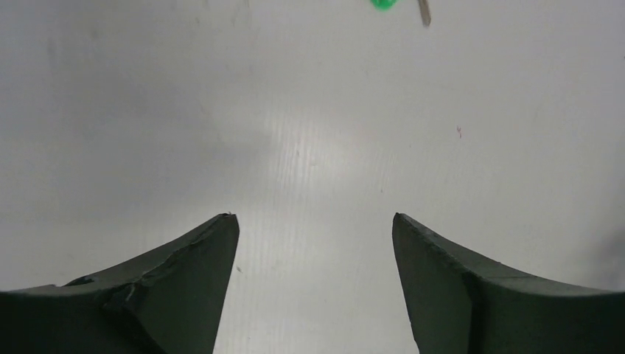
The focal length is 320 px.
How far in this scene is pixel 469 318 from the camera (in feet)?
0.23

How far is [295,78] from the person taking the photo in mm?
236

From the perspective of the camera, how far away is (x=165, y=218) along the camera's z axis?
0.730ft

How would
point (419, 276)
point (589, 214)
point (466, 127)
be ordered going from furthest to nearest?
point (589, 214)
point (466, 127)
point (419, 276)

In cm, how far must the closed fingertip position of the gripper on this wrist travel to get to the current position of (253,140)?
10.7

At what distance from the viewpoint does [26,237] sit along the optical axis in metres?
0.19

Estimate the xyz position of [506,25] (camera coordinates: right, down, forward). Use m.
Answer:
(0.188, -0.153, 0.313)

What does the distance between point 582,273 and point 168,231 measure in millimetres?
645

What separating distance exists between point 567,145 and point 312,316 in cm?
39.1

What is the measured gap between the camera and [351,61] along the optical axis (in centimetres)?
25.1

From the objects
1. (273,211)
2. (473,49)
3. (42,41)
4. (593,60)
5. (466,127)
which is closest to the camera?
(42,41)

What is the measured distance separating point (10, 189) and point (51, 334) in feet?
0.62

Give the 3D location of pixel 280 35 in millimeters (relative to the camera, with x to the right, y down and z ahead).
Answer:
(-26, -101, 223)

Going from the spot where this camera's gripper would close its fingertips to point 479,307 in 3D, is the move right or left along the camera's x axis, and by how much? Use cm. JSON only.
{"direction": "right", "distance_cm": 3.6}

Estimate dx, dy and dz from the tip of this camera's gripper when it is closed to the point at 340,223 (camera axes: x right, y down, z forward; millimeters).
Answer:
(23, 20, 139)

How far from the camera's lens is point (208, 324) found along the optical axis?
0.359ft

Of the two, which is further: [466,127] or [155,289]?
[466,127]

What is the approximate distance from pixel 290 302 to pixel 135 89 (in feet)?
0.68

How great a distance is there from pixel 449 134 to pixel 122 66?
0.916 feet

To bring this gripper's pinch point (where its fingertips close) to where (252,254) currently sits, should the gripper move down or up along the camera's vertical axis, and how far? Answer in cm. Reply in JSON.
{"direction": "down", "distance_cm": 4.1}

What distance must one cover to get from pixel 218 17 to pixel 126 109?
82 millimetres

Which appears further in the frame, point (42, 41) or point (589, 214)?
point (589, 214)

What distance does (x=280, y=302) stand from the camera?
0.28m

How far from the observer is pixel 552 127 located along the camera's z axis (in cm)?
39.0

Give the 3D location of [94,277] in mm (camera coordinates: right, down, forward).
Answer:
(-53, 23, 75)

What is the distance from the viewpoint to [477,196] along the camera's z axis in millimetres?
361

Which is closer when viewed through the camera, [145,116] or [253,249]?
[145,116]
